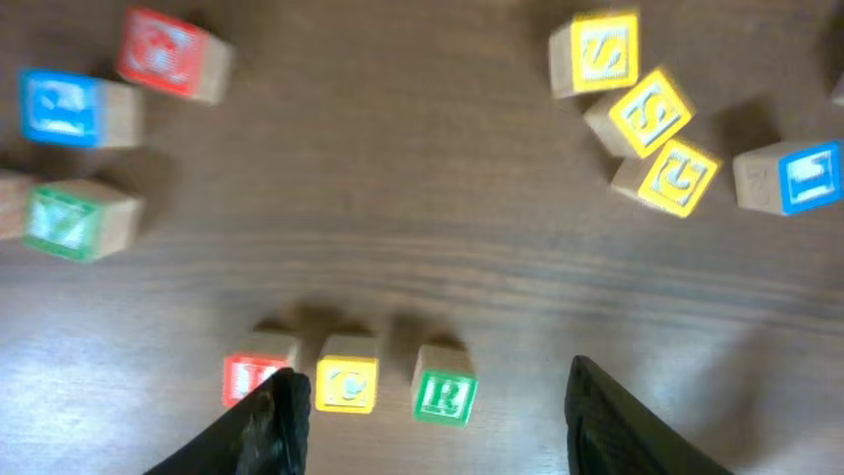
Operator: Seen from the camera, does reaching the yellow-faced cube at (x=666, y=180) from its left put the hand between the wooden block at (x=83, y=213) and the yellow-faced cube at (x=666, y=180)?
Robot: Yes
Operator: Answer true or false: in the wrist camera view, the gripper is to the right of the yellow-faced cube at (x=666, y=180).
Robot: False
